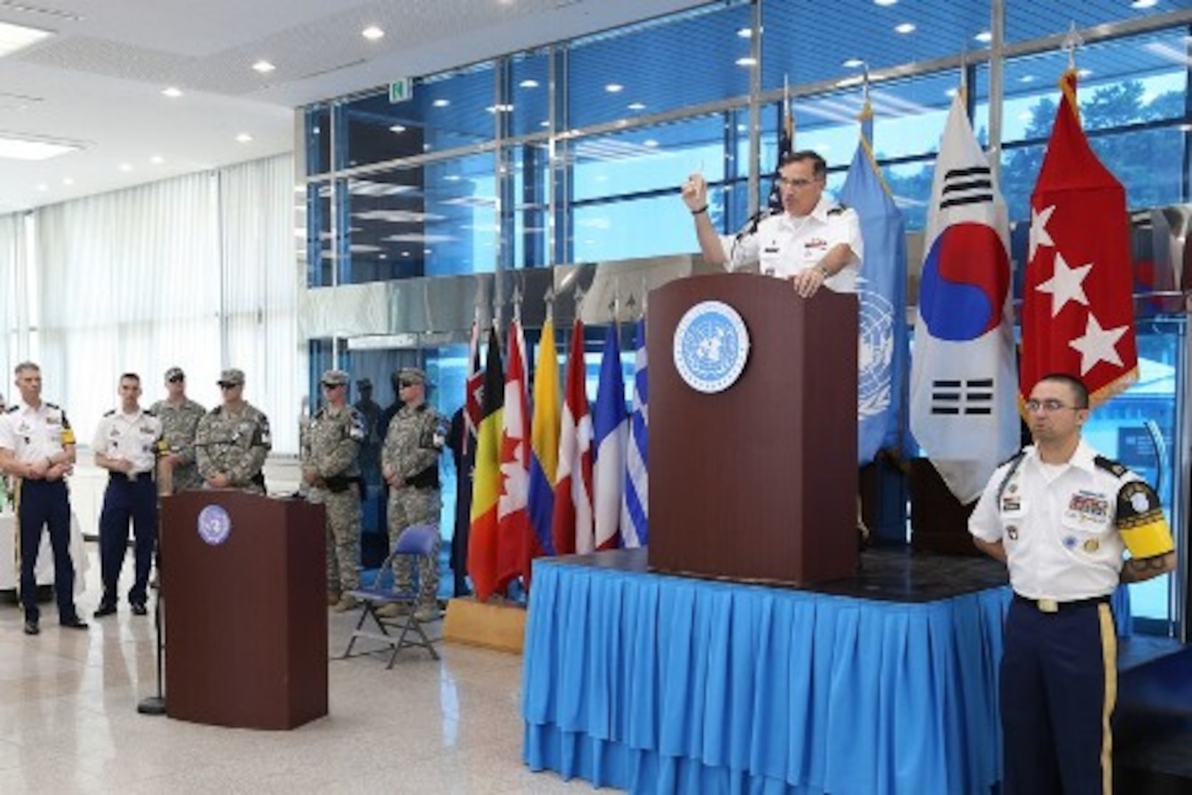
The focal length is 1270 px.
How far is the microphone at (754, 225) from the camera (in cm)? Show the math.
Edge pixels: (736, 240), (780, 205)
Real size parallel to the image plane ≈ 21.4 cm
Size in pixels = √((780 - 736)² + (240 - 205)²) = 56 px
Depth = focal length · real size / size in pixels = 1270 · 21.4 / 56 = 485.3 cm
